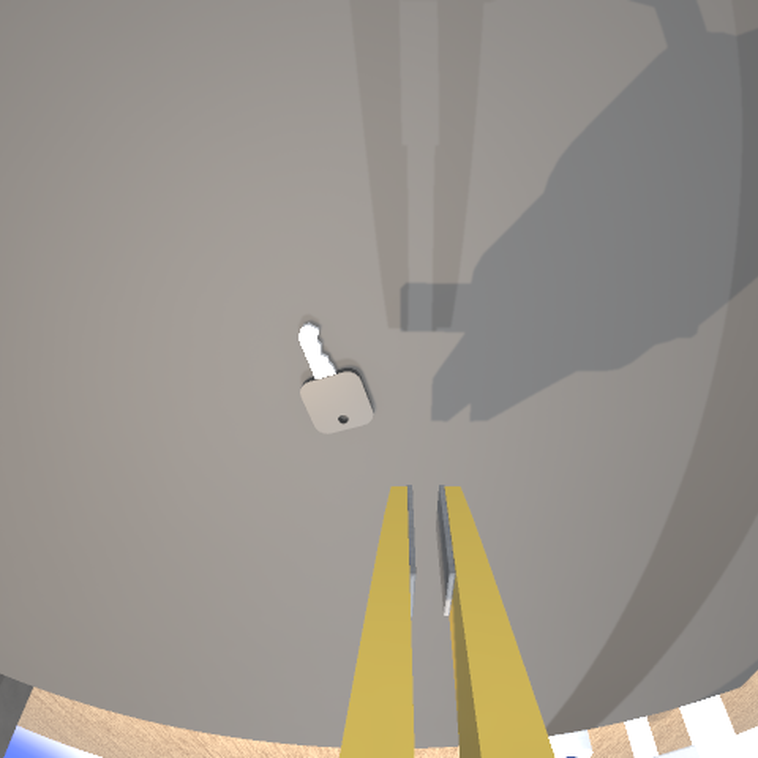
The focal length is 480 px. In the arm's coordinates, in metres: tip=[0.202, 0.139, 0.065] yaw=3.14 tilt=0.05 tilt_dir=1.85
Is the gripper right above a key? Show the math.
Key: at (332, 389)
Spot straight below the gripper: (417, 430)
Offset right in the picture ≈ -0.032 m
Offset up in the picture ≈ 0.020 m
Picture right, in the arm's axes = (cos(yaw), sin(yaw)) = (cos(3.14), sin(3.14)) = (-1.000, 0.002)
Picture up, in the arm's axes = (-sin(yaw), cos(yaw)) = (-0.002, -1.000)
Move = offset right × picture right + offset up × picture up = -0.032 × (-1.000, 0.002) + 0.020 × (-0.002, -1.000) = (0.032, -0.020) m
Goal = tip + move = (0.202, 0.139) + (0.032, -0.020) = (0.234, 0.119) m
Distance to move = √(0.032² + (-0.020)²) = 0.038 m
Lined up (within 0.02 m)? 0.038 ≥ 0.02, so no
